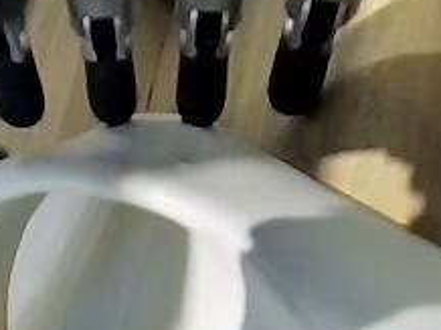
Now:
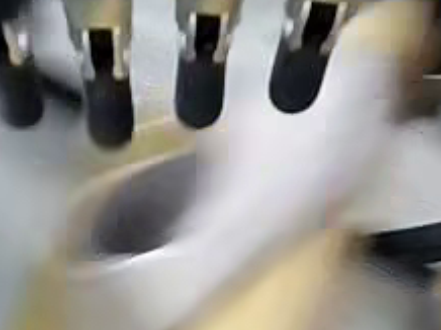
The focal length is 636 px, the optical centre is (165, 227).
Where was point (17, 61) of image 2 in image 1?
on the gripper
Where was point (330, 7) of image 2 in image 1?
on the gripper
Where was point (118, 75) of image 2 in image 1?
on the gripper
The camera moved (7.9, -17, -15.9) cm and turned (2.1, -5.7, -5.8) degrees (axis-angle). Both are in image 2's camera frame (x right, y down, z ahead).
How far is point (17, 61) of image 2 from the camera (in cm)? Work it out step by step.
Same point in image 1: it moves with the camera, so can't triangulate
Depth ≈ 14.1 cm
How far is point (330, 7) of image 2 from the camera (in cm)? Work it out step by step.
Same point in image 1: it moves with the camera, so can't triangulate
Depth ≈ 12.1 cm
